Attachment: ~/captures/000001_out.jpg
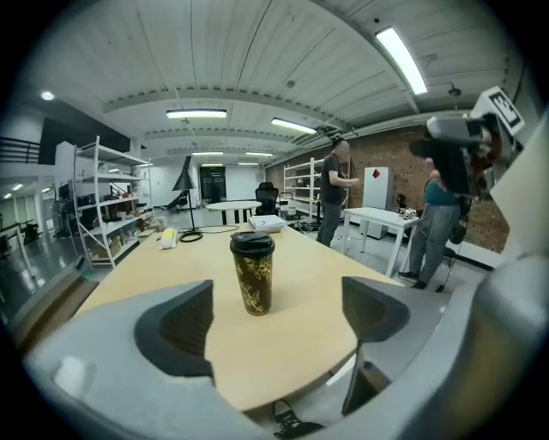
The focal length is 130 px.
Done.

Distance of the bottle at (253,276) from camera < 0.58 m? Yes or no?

Yes

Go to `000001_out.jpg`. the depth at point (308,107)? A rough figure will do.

2.2 m

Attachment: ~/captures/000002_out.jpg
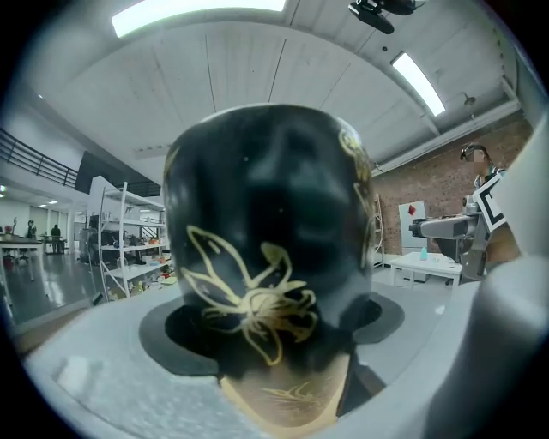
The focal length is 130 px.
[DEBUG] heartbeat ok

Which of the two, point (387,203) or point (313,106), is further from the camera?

Point (387,203)

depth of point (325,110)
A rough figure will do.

1.4 m

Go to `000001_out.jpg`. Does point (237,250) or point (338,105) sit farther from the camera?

Point (338,105)

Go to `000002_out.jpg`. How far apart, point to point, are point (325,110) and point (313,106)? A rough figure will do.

0.2 m

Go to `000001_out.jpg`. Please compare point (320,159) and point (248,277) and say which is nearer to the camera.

Point (248,277)

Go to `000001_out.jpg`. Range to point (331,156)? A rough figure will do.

1.4 m

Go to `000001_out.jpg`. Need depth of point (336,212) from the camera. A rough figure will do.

1.6 m

